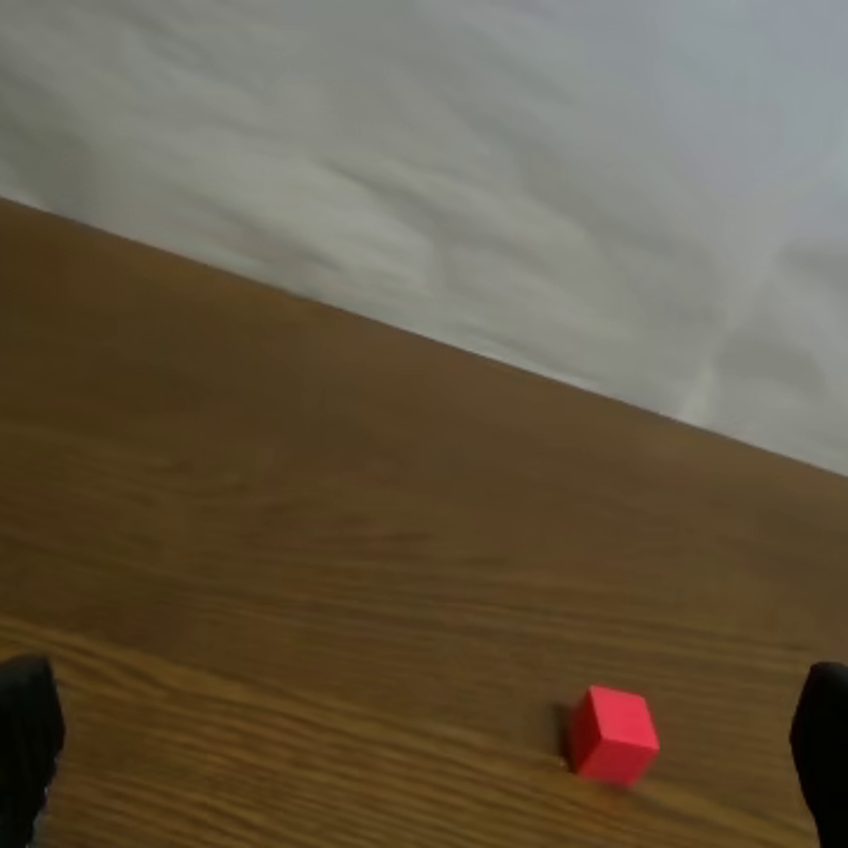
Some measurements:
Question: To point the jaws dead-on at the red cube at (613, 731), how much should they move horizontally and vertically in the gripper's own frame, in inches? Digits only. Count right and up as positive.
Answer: 2.9, -6.8

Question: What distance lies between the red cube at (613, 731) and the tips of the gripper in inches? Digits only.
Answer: 9.5

